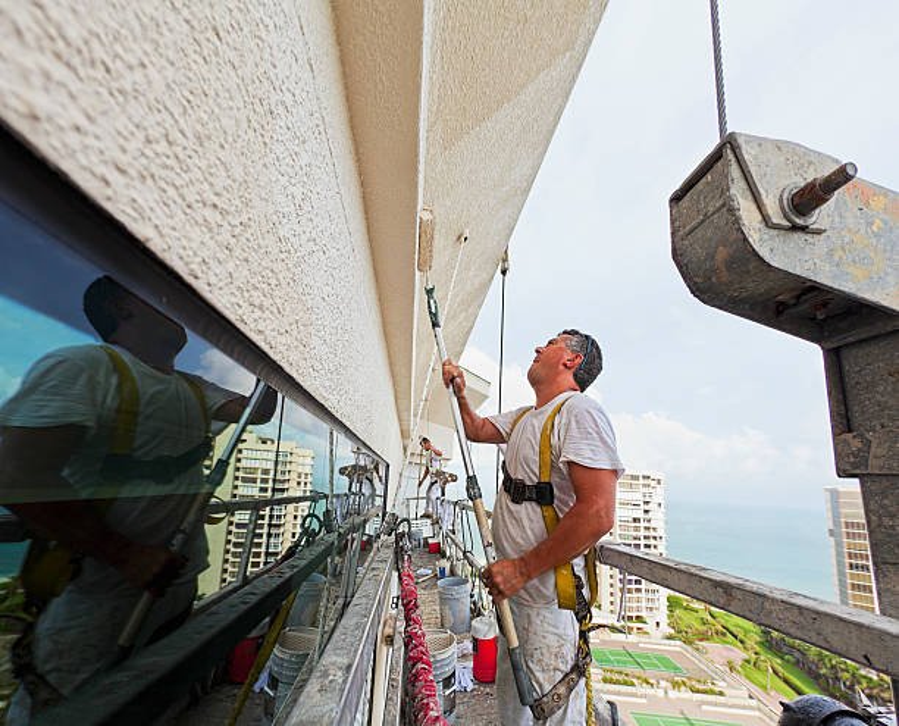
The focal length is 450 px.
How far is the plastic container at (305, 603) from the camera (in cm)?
95.5
